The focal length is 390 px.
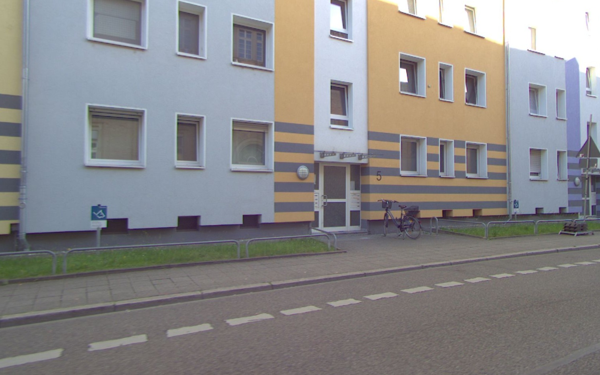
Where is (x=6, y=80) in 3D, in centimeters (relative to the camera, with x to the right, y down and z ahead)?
(-608, -214, 828)

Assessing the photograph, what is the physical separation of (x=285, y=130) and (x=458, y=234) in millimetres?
6198

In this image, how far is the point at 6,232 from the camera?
8.43 m

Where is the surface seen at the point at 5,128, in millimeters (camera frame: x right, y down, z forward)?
(-6072, -1177, 8267)

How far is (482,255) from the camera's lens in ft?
29.3

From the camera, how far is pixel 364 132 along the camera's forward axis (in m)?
12.8

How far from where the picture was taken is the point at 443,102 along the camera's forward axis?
14.4 meters

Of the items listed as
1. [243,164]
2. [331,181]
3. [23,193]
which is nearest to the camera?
[23,193]

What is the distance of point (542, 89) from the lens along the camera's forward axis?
17383 mm

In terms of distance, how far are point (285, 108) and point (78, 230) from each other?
6031mm

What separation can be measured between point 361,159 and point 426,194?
311 centimetres

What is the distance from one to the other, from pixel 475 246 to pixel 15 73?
1129 centimetres

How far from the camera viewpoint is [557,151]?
1817 centimetres

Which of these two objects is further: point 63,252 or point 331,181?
point 331,181

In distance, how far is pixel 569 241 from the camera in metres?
11.0

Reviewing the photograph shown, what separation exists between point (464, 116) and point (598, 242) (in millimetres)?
6123

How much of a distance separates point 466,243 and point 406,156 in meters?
4.52

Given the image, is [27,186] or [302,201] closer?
[27,186]

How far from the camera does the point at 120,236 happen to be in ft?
30.9

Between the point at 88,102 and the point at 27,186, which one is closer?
the point at 27,186

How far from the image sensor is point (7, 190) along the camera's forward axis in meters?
8.29

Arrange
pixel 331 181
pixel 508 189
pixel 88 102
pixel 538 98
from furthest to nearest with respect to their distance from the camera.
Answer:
1. pixel 538 98
2. pixel 508 189
3. pixel 331 181
4. pixel 88 102

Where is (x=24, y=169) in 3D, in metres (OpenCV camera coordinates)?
(-5.81, -0.38, 8.45)
